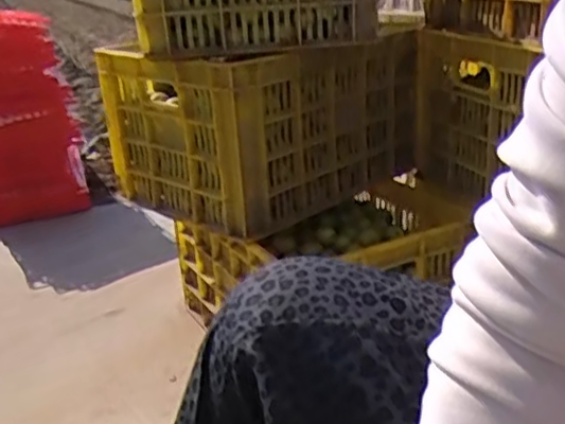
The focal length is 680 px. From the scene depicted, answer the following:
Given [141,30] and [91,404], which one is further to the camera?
[91,404]

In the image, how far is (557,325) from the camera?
0.296m

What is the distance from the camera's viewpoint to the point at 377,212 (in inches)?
52.26

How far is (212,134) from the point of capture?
103.8 cm

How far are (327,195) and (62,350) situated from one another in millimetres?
669

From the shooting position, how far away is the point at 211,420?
0.460 metres

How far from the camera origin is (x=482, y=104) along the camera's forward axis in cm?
110.6

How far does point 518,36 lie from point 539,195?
0.782m

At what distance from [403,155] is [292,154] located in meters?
0.287

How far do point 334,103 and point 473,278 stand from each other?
827 mm

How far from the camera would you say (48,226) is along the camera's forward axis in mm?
2096

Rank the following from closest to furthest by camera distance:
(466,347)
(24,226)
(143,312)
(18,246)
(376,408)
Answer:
1. (466,347)
2. (376,408)
3. (143,312)
4. (18,246)
5. (24,226)

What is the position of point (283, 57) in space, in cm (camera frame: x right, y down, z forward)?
(0.2, -22.4, 99.2)

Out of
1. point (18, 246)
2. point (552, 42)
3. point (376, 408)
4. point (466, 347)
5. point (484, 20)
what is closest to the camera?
point (552, 42)

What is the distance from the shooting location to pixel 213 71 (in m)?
0.978

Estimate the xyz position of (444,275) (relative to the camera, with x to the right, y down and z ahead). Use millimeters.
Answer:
(262, 102, 1098)

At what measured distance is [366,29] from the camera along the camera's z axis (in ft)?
3.242

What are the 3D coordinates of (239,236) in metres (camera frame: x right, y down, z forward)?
(-0.068, 0.039, 1.081)

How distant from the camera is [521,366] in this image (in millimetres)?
304

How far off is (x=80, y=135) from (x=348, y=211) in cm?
148.4

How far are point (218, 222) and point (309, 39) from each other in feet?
1.063

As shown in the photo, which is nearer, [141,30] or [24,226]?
[141,30]
